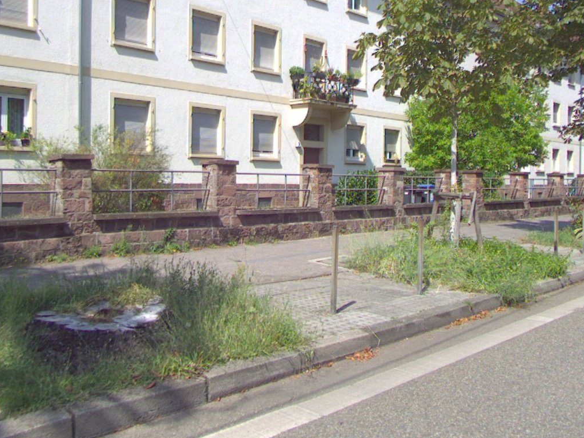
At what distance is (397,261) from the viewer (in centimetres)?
856

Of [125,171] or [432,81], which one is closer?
[432,81]

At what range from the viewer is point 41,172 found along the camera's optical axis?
948 cm

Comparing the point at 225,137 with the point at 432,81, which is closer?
the point at 432,81

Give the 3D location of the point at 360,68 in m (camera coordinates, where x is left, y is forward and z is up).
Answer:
(-2.57, 21.87, 5.53)

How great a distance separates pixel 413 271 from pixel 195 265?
304 centimetres

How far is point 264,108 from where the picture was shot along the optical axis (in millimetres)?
19810

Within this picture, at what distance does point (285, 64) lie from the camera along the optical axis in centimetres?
2042

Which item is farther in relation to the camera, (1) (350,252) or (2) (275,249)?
(2) (275,249)

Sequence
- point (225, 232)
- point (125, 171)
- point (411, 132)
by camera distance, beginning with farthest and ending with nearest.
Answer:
point (411, 132) > point (225, 232) > point (125, 171)

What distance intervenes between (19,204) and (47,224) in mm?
6233

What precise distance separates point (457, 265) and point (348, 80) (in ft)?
50.6

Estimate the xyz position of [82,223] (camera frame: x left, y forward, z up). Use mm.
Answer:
(3293, 8679, -68)

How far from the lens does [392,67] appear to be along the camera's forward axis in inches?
332

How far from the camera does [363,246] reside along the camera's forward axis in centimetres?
908

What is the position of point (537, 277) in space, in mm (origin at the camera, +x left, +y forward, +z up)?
(-3165, 7987, -711)

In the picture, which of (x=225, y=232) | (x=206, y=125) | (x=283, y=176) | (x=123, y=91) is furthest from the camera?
(x=283, y=176)

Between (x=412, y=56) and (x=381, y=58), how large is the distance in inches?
25.6

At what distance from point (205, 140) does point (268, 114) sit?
3021 mm

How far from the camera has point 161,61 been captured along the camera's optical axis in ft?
54.0

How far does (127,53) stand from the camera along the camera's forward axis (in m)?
15.6

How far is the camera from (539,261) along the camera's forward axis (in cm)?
890

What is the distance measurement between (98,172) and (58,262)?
203cm
